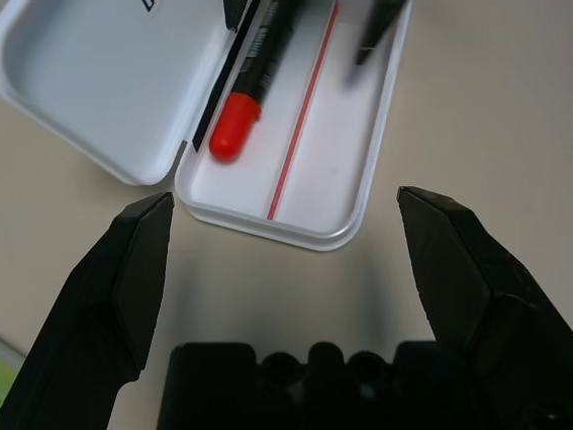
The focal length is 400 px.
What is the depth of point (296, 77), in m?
0.218
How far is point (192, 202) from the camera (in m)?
0.187
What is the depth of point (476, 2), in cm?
23.7
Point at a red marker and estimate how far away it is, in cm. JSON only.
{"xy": [242, 110], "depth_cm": 19.2}
